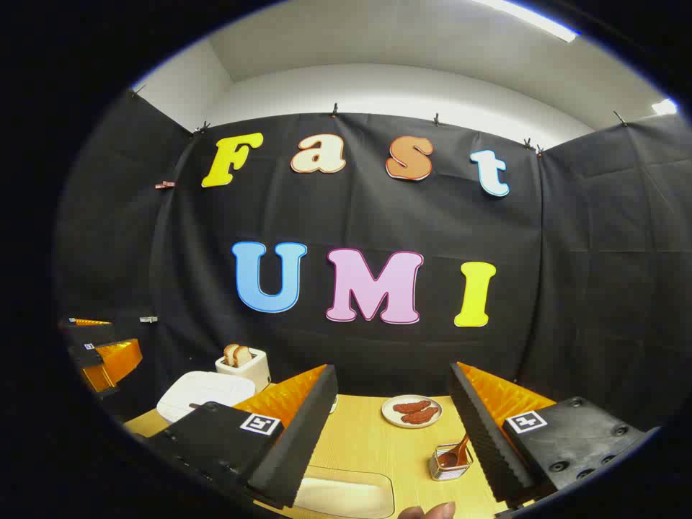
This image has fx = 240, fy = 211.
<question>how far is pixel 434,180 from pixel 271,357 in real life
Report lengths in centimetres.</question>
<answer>110.6 cm</answer>
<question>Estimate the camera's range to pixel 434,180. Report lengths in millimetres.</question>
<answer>892 mm</answer>
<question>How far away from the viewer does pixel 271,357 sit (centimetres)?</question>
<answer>86.5 cm</answer>
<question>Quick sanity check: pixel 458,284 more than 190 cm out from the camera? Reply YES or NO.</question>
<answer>NO</answer>
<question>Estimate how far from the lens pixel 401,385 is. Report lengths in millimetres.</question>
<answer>799 mm</answer>
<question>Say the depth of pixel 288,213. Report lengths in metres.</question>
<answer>0.904 m</answer>
